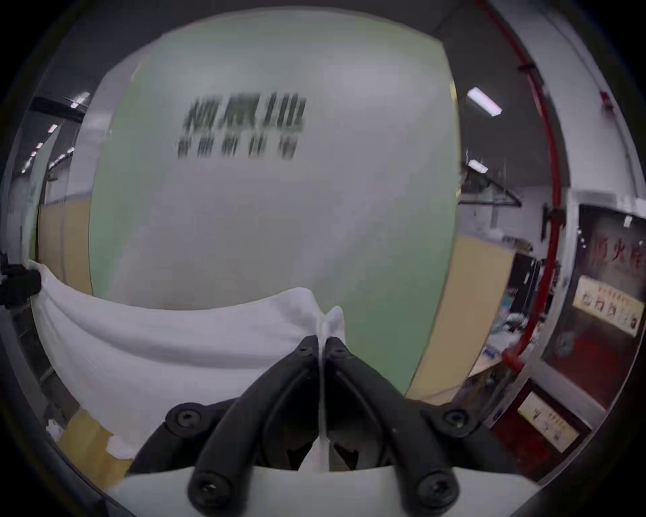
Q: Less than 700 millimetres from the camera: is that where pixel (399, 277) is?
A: yes
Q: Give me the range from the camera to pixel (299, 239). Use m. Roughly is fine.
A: That's 0.40 metres.
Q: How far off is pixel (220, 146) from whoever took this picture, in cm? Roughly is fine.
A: Somewhere near 35 centimetres.
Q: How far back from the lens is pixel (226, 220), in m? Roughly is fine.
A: About 0.37 metres.
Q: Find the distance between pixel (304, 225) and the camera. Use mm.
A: That's 393 millimetres.
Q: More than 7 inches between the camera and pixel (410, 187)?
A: yes
